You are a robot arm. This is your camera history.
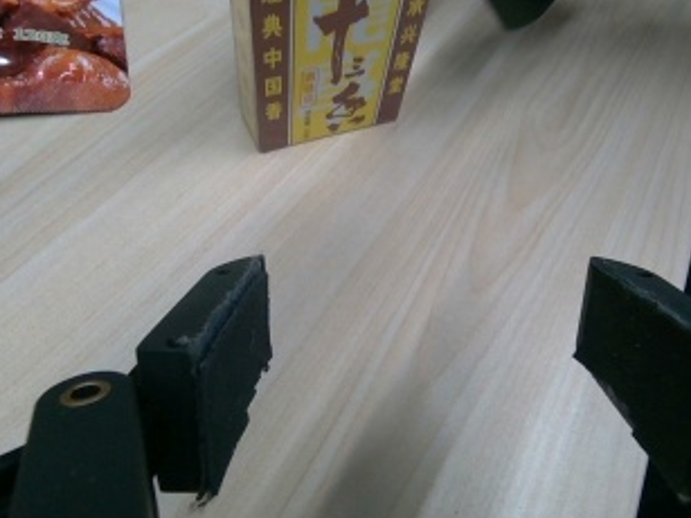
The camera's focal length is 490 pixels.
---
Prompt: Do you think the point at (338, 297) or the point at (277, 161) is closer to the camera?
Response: The closer one is the point at (338, 297).

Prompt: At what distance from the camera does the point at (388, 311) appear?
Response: About 157 millimetres.

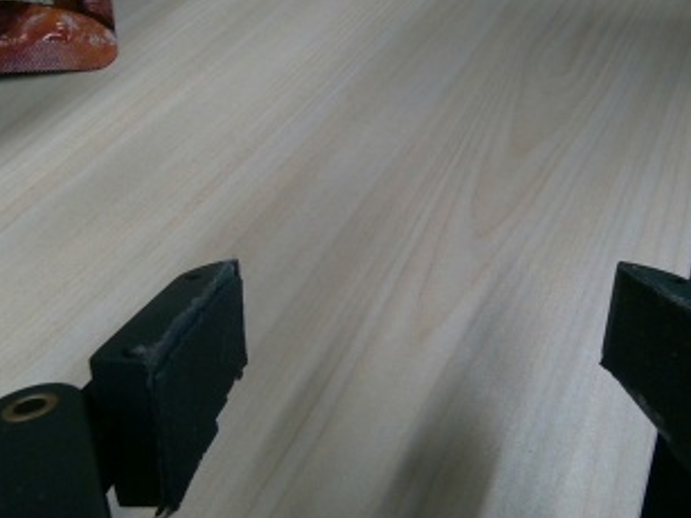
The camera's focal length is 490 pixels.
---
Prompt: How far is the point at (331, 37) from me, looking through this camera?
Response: It's about 203 millimetres away.

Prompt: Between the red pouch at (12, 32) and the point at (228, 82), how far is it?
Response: Somewhere around 76 millimetres.

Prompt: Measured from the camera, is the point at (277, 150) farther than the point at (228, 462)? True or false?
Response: True

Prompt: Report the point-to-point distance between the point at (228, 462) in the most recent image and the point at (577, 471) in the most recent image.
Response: 89 millimetres

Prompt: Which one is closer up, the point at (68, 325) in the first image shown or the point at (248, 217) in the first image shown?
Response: The point at (68, 325) in the first image shown is closer.

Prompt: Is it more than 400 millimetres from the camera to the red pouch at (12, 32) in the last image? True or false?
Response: False

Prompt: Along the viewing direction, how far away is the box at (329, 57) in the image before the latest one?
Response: It's about 166 millimetres away.

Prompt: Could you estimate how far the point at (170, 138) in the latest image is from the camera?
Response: About 170 millimetres.

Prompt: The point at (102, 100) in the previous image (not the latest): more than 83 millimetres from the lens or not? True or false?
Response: True

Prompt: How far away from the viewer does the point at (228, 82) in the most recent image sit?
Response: Somewhere near 186 millimetres.

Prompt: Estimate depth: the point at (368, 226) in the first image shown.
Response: Estimated at 173 millimetres.

